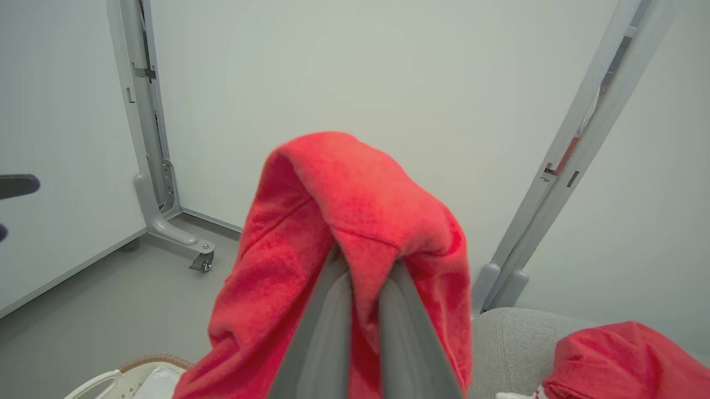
How much distance separates the camera from the cloth at pixel <344, 221>? Tell me briefly. Answer: 8.3 centimeters or so.
How much distance separates the camera from the spot at <652, 69>? Tell me briefly. Answer: 42.9 centimeters or so.
How much distance separates the camera from the spot at <60, 37>? Tell me briefly. Answer: 46.4 centimeters or so.
How much distance separates the camera from the spot at <633, 283>? Tell me briefly. Answer: 57.6 centimeters or so.
How much distance separates the camera from the spot at <420, 234>? Tell me briefly. Answer: 9.0 centimeters or so.
How much distance separates the camera from the spot at <338, 83>? Tell me briefly. Answer: 58.8 centimeters or so.
How far back from the lens is the spot at <566, 373>? Tell me briefly. Answer: It's roughly 23.7 centimeters from the lens.
What's the z-distance of the spot at <584, 197> from the camera? Tell me briefly. Answer: Somewhere near 54.0 centimeters.
